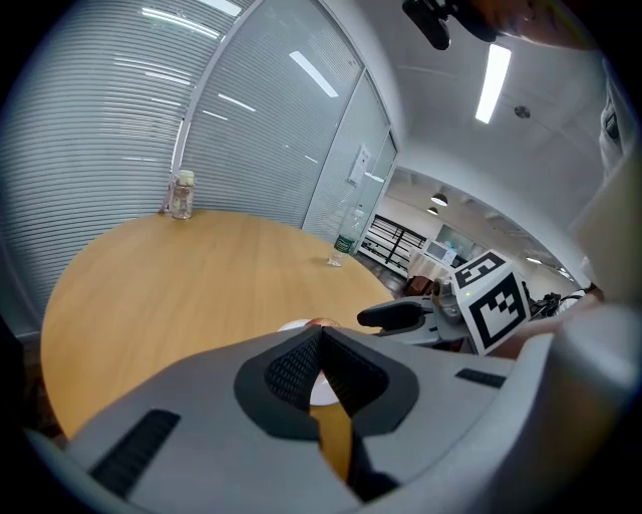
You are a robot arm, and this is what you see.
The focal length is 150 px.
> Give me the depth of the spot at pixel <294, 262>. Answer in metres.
0.490 metres.
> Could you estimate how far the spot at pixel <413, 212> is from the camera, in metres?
4.354 metres.
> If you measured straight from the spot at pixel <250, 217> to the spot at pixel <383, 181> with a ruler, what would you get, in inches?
110.2 inches.
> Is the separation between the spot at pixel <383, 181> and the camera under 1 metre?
No.
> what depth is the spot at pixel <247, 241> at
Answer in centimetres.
50.3 centimetres.
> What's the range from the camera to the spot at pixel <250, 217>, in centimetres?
74.7 centimetres.
